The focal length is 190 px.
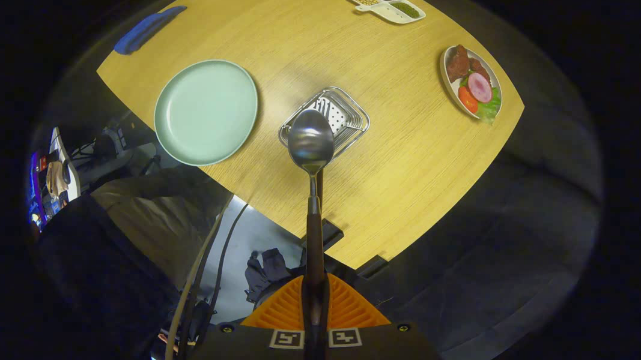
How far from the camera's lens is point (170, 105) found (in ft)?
0.850

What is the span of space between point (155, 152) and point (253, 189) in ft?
3.468

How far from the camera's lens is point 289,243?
43.20 inches

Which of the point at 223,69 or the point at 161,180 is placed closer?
the point at 223,69

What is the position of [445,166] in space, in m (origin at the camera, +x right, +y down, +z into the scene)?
(0.256, -0.038, 0.337)

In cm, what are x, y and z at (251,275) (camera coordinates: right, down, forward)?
(-31.7, 49.4, 73.8)

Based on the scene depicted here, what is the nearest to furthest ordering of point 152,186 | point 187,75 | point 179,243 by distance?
1. point 187,75
2. point 179,243
3. point 152,186

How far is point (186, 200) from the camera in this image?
448mm

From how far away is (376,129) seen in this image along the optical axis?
312 mm

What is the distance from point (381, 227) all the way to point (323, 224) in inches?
4.85

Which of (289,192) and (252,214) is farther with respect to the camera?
(252,214)

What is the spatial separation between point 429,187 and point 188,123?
0.492 m

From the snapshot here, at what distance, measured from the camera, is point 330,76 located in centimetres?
28.1

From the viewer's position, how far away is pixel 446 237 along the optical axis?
0.552 m

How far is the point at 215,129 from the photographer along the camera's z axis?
0.295 metres

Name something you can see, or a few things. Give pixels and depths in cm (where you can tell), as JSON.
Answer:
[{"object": "metal spoon", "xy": [310, 143]}, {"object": "wooden table", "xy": [396, 157], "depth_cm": 32.9}, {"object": "pale green plate", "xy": [205, 112], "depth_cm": 28.4}, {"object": "wire cutlery holder", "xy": [348, 118]}]

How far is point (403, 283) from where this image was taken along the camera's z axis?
1.821 ft

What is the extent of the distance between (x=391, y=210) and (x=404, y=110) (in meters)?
0.223
